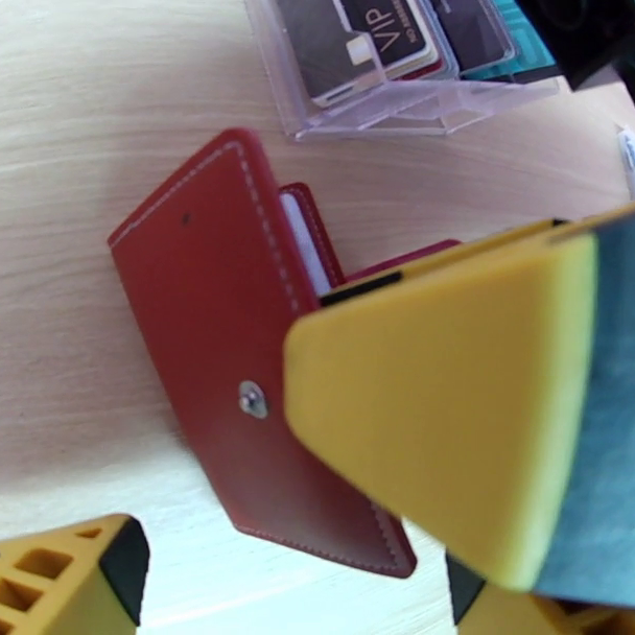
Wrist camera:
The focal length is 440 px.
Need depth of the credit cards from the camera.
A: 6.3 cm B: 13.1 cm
B
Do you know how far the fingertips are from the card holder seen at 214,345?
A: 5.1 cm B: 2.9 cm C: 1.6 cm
A
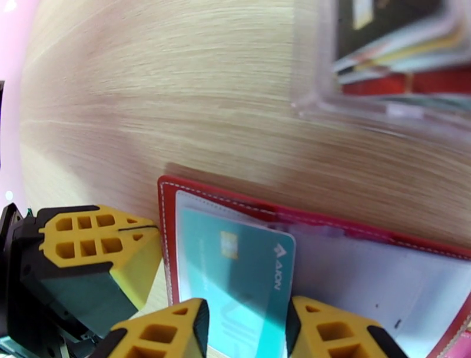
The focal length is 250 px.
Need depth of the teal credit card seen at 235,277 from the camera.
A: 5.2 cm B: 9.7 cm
B
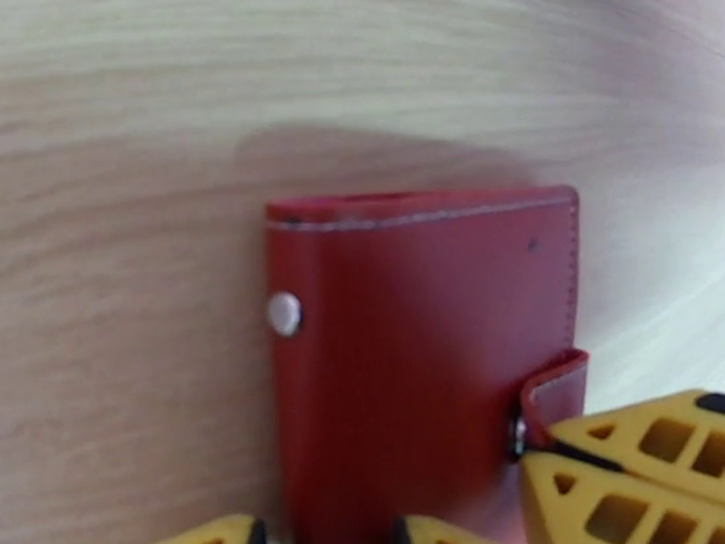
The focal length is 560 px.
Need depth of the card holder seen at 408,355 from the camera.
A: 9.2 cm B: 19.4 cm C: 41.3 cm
A
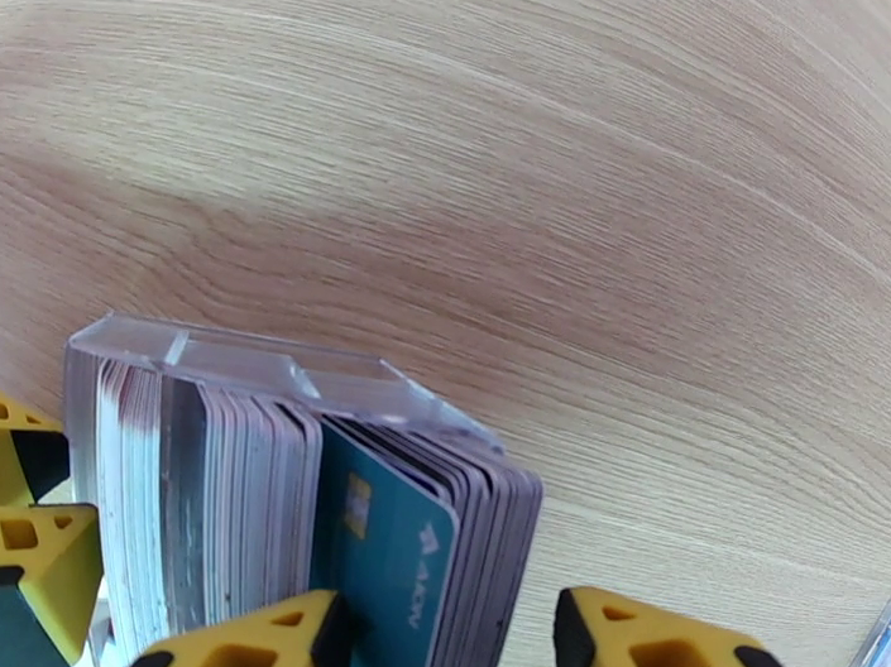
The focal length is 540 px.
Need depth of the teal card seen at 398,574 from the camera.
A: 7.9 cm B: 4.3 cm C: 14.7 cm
A
